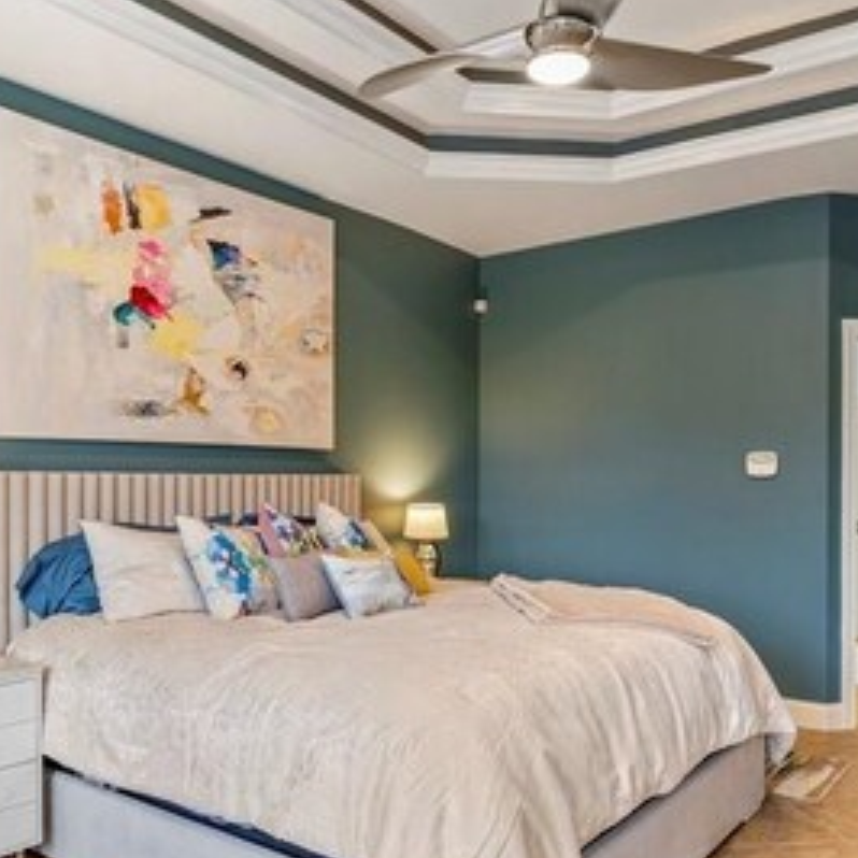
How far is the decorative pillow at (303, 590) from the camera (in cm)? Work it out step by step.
Endpoints: (297, 554), (312, 619)
Actual span: about 26.1 cm
Span in pixels = sqrt((312 - 297)^2 + (619 - 554)^2) = 67 px
Focal length: about 870 px
Depth = focal length * actual span / span in pixels = 870 * 26.1 / 67 = 338.9 cm
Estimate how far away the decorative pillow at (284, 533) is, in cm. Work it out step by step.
Endpoints: (256, 531), (317, 531)
Actual span: about 26.3 cm
Span in pixels = 317 - 256 = 61 px
Depth = focal length * actual span / span in pixels = 870 * 26.3 / 61 = 375.1 cm
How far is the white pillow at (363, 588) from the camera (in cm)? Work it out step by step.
Endpoints: (321, 555), (416, 599)
Actual span: about 41.6 cm
Span in pixels = sqrt((416 - 321)^2 + (599 - 555)^2) = 105 px
Depth = focal length * actual span / span in pixels = 870 * 41.6 / 105 = 344.7 cm
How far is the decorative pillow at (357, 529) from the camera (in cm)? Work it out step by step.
Endpoints: (313, 519), (393, 554)
Actual span: about 40.1 cm
Span in pixels = sqrt((393 - 313)^2 + (554 - 519)^2) = 87 px
Depth = focal length * actual span / span in pixels = 870 * 40.1 / 87 = 401.0 cm
